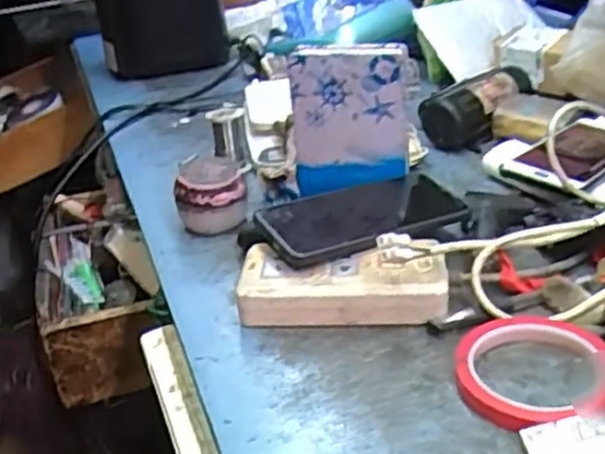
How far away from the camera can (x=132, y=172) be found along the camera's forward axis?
83.9 cm

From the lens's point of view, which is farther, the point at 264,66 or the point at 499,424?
the point at 264,66

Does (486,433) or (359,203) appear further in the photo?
(359,203)

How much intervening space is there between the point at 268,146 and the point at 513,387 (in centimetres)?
42.3

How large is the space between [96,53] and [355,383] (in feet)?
3.163

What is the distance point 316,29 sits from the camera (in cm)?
100.9

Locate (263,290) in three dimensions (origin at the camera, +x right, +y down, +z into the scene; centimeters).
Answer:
(-2.7, 4.4, 52.2)

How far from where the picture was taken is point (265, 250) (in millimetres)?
575

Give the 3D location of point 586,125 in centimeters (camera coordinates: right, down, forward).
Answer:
(28.1, -10.1, 72.7)

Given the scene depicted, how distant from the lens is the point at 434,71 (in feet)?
3.121

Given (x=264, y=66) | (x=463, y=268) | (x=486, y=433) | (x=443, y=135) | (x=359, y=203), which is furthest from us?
(x=264, y=66)

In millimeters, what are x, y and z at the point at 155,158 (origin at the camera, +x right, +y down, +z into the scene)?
(-166, -78, 843)

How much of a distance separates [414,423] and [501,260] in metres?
0.159

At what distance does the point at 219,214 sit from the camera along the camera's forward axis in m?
0.655

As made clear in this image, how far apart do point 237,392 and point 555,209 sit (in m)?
0.301

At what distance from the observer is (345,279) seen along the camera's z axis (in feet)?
1.730

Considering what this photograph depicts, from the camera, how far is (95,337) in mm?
725

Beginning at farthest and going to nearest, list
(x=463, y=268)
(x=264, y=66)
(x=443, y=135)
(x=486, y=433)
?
1. (x=264, y=66)
2. (x=443, y=135)
3. (x=463, y=268)
4. (x=486, y=433)

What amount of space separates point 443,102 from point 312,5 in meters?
0.370

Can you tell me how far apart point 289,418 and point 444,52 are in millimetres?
631

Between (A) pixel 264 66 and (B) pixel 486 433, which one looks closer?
(B) pixel 486 433

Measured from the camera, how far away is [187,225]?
2.188 ft

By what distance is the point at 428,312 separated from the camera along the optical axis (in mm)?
511
